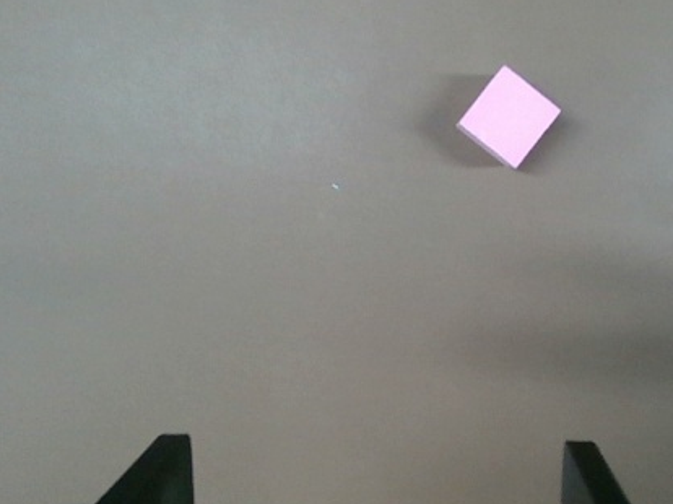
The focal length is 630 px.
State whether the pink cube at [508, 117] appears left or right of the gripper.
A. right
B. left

A

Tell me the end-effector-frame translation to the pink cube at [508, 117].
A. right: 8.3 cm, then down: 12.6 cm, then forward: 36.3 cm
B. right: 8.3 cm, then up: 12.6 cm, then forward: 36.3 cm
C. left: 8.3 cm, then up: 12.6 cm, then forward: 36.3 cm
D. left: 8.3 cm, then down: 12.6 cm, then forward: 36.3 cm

B

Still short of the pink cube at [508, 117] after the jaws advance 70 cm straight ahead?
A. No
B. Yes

A

